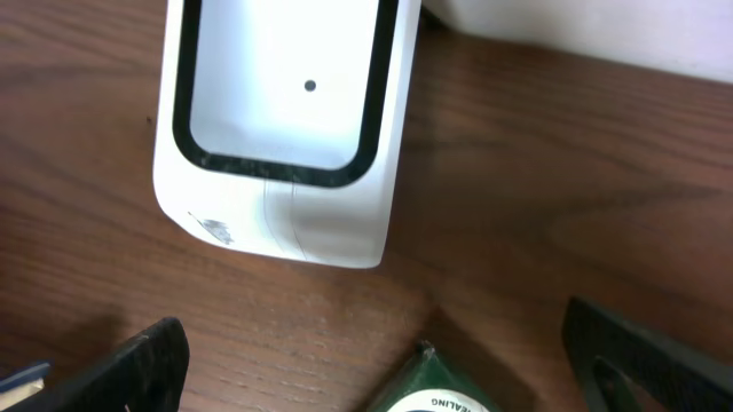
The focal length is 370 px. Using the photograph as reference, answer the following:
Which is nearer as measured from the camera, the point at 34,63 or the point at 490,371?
the point at 490,371

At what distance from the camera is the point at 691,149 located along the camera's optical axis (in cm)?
19.9

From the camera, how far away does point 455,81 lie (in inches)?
8.22

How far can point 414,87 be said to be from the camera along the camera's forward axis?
20.8cm

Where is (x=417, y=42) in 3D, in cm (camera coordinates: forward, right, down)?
(21.4, 3.1, -9.3)

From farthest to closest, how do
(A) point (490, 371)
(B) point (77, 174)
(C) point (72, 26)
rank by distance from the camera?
1. (C) point (72, 26)
2. (B) point (77, 174)
3. (A) point (490, 371)

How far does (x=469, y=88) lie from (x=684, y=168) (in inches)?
4.79

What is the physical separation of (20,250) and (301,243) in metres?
0.16

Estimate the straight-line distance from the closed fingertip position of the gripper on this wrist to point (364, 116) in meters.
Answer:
0.07

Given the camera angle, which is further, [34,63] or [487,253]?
[34,63]

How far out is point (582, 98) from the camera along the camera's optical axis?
0.21 metres

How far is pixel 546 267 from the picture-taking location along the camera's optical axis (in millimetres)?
185

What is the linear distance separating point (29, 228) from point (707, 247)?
0.35 meters

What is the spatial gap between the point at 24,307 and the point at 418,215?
0.20m

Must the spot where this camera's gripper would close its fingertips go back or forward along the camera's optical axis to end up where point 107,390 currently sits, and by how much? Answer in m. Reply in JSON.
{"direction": "back", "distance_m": 0.028}

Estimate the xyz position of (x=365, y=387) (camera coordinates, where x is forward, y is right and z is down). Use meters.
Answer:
(0.173, 0.001, 0.086)

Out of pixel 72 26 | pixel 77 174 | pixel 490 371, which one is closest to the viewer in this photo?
pixel 490 371

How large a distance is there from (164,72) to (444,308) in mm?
155

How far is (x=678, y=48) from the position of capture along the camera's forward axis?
18.6cm

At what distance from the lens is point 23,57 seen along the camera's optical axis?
0.701 feet

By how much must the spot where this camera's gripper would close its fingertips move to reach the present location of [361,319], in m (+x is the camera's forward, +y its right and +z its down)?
(0.085, -0.001, 0.021)

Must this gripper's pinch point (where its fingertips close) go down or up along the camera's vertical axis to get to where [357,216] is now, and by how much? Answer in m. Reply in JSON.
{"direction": "up", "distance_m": 0.031}

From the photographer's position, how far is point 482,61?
0.21 meters

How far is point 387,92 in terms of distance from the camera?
11.8 cm

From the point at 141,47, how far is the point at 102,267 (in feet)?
0.41

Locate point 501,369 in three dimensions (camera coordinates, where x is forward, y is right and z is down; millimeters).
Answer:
(175, 65, 78)
